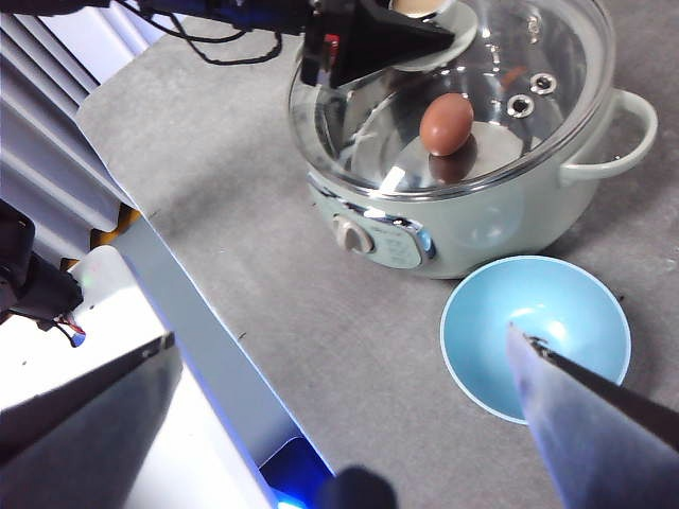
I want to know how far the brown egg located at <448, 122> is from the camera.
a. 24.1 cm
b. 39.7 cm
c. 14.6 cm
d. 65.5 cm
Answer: b
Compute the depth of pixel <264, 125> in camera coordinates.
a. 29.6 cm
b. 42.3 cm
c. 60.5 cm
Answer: c
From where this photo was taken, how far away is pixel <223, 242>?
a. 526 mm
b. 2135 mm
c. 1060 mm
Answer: a
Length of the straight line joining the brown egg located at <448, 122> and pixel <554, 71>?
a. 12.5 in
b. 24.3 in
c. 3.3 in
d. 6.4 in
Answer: c
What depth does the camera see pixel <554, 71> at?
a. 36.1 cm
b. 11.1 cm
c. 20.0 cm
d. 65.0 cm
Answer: a
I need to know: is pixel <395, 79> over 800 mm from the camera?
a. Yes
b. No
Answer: b
